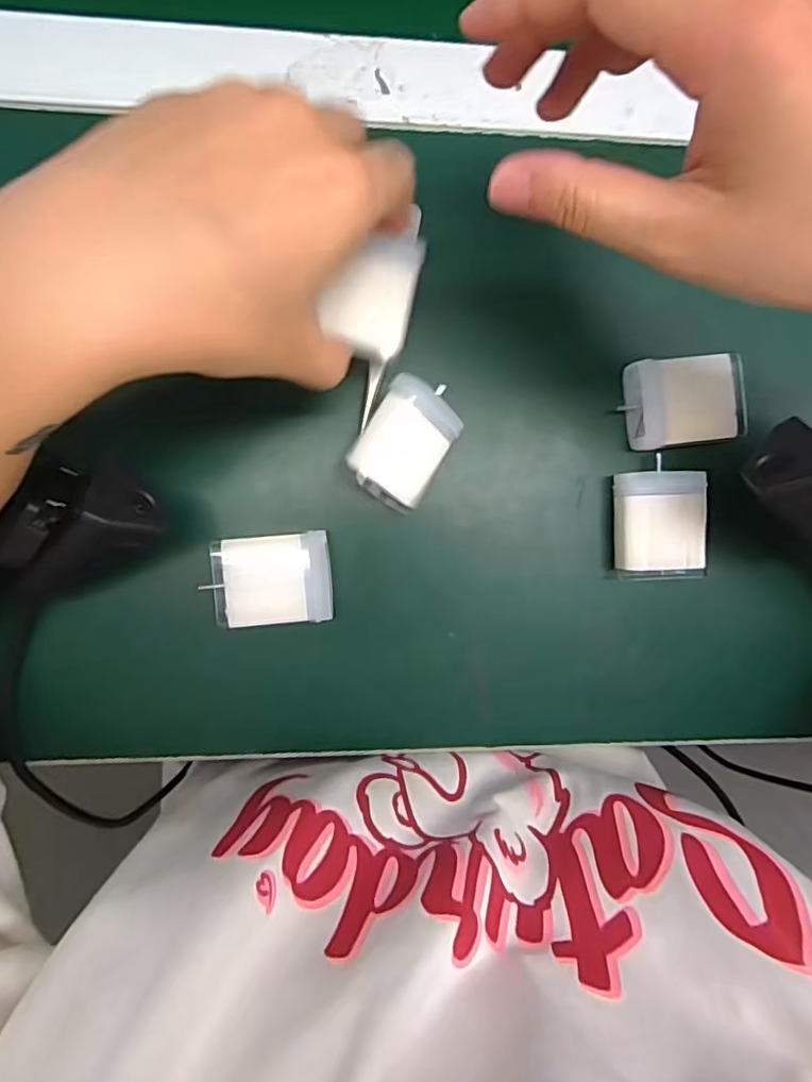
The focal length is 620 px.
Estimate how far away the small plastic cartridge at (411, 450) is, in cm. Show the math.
Edges: (436, 390), (372, 496)
True size ≈ 5.5 cm
Size in the image = sqrt((436 - 372)^2 + (496 - 390)^2) = 124 px
Depth = focal length * true size / size in the image = 620 * 5.5 / 124 = 27.5 cm
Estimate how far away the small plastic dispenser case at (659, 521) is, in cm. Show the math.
Edges: (658, 452), (658, 575)
True size ≈ 6.0 cm
Size in the image = 575 - 452 = 123 px
Depth = focal length * true size / size in the image = 620 * 6.0 / 123 = 30.2 cm
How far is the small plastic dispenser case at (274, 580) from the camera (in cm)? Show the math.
Edges: (197, 589), (333, 589)
True size ≈ 6.3 cm
Size in the image = 333 - 197 = 136 px
Depth = focal length * true size / size in the image = 620 * 6.3 / 136 = 28.7 cm
